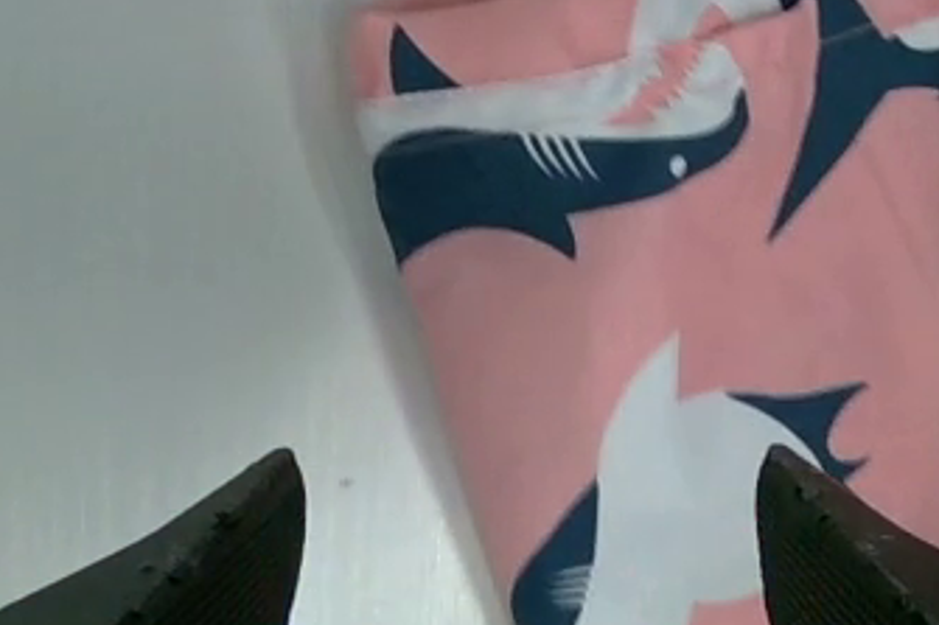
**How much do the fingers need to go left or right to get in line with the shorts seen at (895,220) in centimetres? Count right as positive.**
+8.9

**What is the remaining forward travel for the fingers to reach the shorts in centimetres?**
10.8

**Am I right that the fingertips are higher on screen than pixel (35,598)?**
yes

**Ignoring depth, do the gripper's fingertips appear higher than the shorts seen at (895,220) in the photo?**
no

